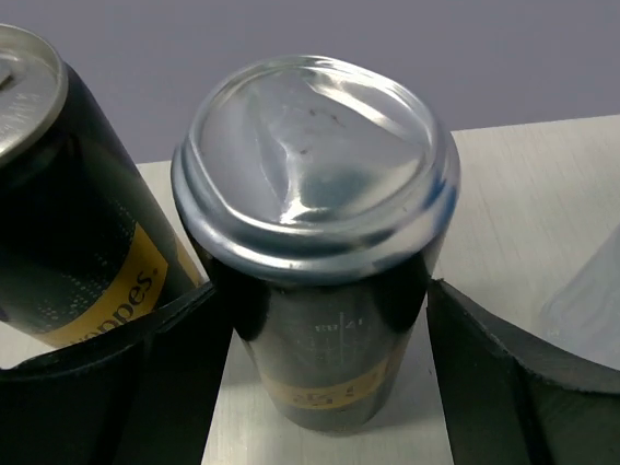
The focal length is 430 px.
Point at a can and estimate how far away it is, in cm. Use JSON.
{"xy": [314, 173], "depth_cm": 9.8}
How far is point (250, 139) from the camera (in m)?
0.10
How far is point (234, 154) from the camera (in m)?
0.10
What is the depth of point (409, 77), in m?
0.38
